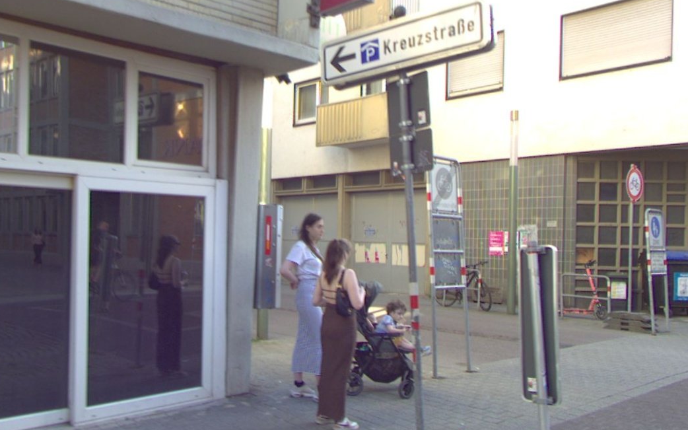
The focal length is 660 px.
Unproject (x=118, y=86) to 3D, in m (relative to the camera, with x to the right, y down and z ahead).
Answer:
(-1.94, -1.07, 5.44)

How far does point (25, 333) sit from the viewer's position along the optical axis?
4718 millimetres

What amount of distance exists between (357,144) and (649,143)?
8389mm

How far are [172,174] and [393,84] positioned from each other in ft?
6.70

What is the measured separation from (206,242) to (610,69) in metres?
12.8

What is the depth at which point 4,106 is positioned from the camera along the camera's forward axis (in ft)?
15.0

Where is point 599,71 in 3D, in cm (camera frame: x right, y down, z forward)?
(571, -315, 1619)

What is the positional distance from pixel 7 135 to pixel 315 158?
59.4 feet

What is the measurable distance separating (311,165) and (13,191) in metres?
18.1

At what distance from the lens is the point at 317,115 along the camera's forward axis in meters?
20.5

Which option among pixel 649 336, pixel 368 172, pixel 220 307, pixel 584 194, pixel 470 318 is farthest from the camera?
pixel 368 172

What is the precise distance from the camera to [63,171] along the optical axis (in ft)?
16.2

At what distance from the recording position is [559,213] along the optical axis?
1683cm

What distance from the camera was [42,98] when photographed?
489 centimetres

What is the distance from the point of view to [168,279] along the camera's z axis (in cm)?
589

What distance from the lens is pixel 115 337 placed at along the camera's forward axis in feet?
29.8

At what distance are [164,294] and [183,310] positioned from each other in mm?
287

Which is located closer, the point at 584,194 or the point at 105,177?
the point at 105,177

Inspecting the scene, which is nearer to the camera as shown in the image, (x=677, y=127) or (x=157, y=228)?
(x=157, y=228)

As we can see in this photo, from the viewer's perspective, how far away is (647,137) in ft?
50.7

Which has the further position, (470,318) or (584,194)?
(584,194)

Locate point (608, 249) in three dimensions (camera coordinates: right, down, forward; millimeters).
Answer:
(6165, 807, 16801)

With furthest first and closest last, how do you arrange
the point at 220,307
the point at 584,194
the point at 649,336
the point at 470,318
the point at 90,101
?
1. the point at 584,194
2. the point at 649,336
3. the point at 470,318
4. the point at 220,307
5. the point at 90,101
